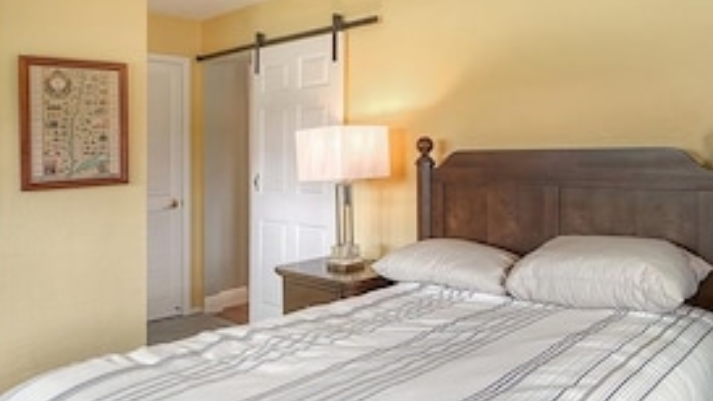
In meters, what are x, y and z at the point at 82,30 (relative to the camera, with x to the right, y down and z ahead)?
(-1.48, -0.94, 3.38)

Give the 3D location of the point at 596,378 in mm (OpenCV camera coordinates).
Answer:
(598, 434, 1493)

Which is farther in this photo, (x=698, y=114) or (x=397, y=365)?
(x=698, y=114)

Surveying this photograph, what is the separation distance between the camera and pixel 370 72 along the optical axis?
355 centimetres

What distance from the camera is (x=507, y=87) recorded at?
9.57ft

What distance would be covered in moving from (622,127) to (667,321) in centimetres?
90

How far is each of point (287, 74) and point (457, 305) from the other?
230 cm

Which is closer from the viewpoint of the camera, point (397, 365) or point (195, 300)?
point (397, 365)

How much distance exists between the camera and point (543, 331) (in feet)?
6.33

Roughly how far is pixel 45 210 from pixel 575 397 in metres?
2.90

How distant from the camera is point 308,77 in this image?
3.94 m

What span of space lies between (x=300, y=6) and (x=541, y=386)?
3171 mm

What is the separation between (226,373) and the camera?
1.61m

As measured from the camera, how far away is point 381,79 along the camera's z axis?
3.51 m

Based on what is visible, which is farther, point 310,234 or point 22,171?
point 310,234

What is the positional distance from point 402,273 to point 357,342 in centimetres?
87

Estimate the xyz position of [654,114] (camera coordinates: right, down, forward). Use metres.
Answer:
(1.25, -0.36, 2.43)

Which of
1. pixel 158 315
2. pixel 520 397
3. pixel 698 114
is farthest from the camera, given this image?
pixel 158 315

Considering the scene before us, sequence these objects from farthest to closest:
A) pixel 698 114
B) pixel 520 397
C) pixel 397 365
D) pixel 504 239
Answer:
pixel 504 239, pixel 698 114, pixel 397 365, pixel 520 397

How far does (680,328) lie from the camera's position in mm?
1936

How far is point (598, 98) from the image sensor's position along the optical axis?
259 centimetres

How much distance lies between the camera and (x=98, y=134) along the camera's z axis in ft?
11.4

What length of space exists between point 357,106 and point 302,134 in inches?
23.6
